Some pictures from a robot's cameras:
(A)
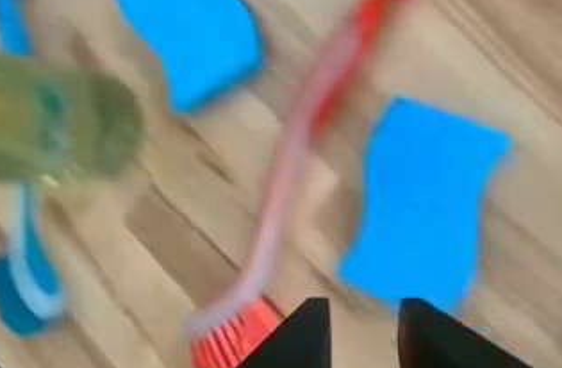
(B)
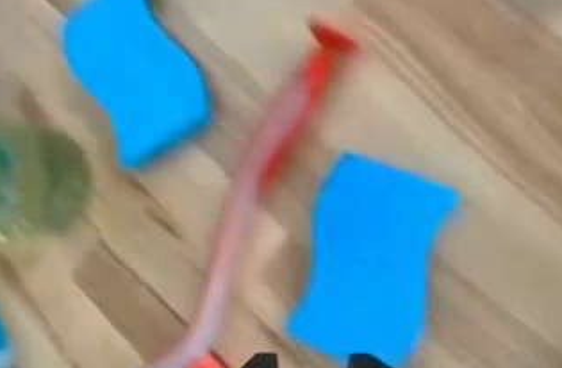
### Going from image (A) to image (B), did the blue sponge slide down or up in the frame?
Down.

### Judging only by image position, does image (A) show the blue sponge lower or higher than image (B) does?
Higher.

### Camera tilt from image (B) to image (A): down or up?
Down.

